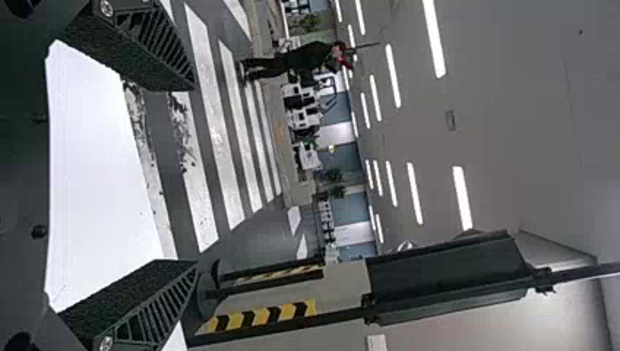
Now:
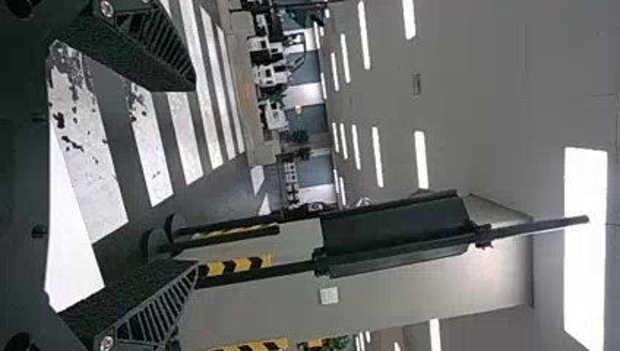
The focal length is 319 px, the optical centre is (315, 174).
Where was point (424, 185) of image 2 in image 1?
[468, 220]
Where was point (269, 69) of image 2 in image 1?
[302, 112]
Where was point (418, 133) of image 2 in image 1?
[457, 168]
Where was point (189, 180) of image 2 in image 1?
[232, 225]
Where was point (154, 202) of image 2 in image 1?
[202, 248]
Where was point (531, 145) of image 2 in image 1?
[584, 178]
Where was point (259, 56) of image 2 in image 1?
[292, 101]
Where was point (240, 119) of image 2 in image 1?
[276, 161]
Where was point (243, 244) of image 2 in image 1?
[287, 290]
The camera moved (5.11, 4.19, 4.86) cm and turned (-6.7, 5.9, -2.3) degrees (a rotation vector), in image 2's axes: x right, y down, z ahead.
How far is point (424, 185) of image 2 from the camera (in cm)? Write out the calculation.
Same point in image 1: (468, 220)
Lens distortion: small
Corrected for the turn = (468, 220) rotated by (6.7, -5.9, 2.3) degrees = (427, 186)
Shift in x = 427 - 424 = 3 px, too small to triangulate
Depth: about 420.5 cm
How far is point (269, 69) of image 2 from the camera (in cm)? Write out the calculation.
Same point in image 1: (302, 112)
Lens distortion: small
Corrected for the turn = (302, 112) rotated by (6.7, -5.9, 2.3) degrees = (271, 70)
Shift in x = 271 - 269 = 2 px, too small to triangulate
Depth: about 886.6 cm
